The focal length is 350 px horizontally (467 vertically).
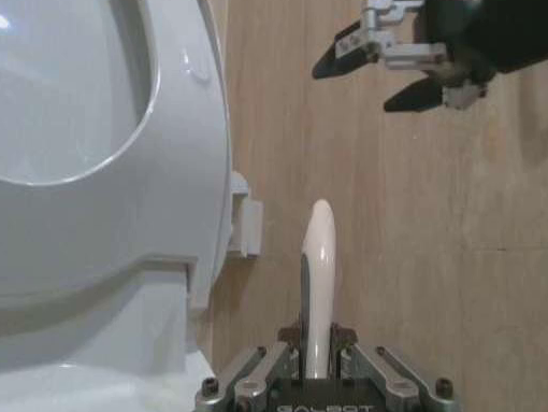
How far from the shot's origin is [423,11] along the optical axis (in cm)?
22.6

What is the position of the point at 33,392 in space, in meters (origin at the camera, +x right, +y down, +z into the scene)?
(-0.191, 0.112, 0.290)

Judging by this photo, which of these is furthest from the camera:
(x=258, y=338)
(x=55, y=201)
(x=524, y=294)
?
(x=258, y=338)

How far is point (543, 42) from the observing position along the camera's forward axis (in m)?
0.195

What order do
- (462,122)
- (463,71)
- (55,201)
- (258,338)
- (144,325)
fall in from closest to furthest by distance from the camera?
1. (463,71)
2. (55,201)
3. (144,325)
4. (462,122)
5. (258,338)

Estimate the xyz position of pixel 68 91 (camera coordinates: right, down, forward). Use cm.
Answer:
(-20.0, -8.3, 36.4)

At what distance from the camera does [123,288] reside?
1.139 feet

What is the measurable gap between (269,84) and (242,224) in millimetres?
247

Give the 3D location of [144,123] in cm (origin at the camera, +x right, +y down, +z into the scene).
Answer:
(-11.6, -5.5, 32.9)

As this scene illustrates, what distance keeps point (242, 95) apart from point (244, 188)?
219 millimetres

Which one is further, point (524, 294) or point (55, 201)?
point (524, 294)

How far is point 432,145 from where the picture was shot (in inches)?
21.21

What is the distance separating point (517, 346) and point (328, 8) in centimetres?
55.9

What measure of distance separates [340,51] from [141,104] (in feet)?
0.733

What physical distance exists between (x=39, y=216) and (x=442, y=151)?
0.509 m

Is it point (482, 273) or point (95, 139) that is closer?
point (95, 139)

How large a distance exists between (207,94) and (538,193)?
0.432 m

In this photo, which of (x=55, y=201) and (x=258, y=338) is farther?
(x=258, y=338)

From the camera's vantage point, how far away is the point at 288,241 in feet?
2.357

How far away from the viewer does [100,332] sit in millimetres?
337

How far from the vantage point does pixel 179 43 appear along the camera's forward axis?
37.7cm

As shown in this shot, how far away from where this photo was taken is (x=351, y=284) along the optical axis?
61.2cm

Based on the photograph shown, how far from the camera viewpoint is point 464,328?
48.2 centimetres
